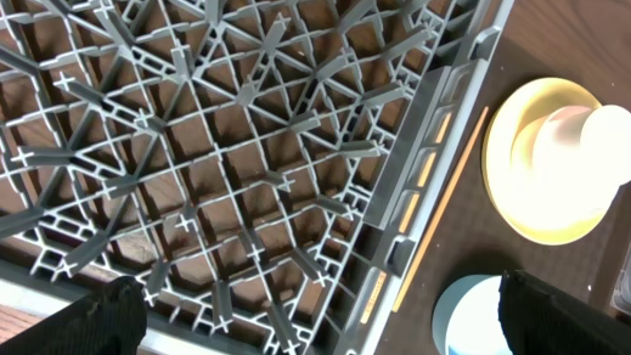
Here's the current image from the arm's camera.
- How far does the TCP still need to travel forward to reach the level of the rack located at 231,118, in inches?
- 10.5 inches along the approach axis.
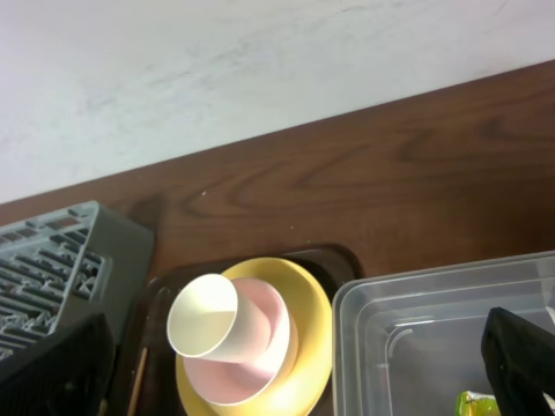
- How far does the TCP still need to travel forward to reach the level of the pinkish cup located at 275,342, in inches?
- 7.9 inches along the approach axis.
